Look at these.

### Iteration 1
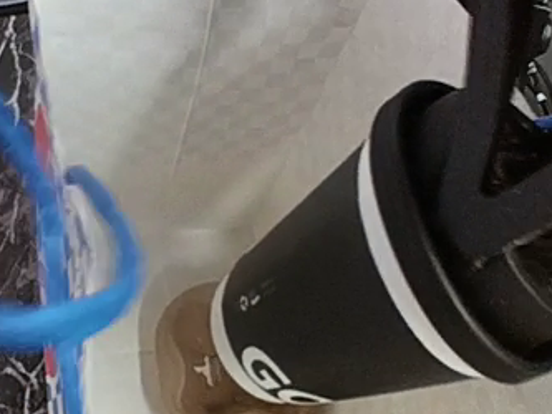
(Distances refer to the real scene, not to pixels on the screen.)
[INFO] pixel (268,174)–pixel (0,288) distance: 9.4 inches
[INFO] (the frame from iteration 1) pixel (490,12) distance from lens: 4.1 inches

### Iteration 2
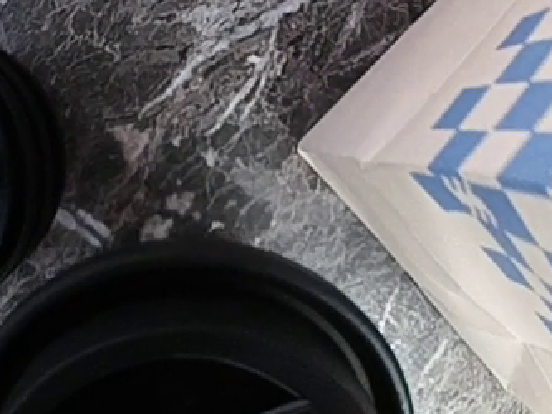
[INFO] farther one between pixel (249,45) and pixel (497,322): pixel (249,45)
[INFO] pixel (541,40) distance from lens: 3.8 inches
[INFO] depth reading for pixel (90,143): 7.8 inches

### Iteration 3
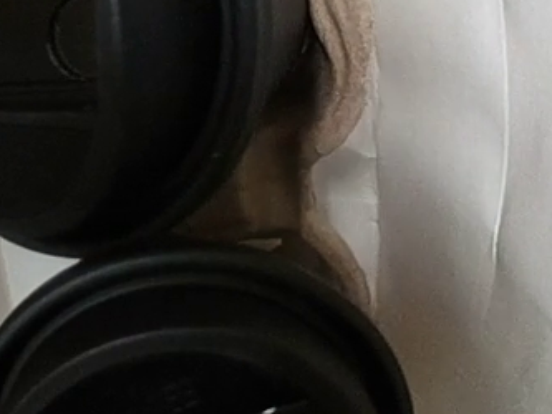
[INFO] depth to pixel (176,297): 3.4 inches
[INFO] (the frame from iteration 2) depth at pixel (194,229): 8.3 inches
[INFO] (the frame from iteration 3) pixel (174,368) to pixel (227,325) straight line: 0.4 inches
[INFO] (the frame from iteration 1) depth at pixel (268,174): 15.2 inches
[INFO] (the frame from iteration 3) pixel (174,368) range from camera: 3.2 inches
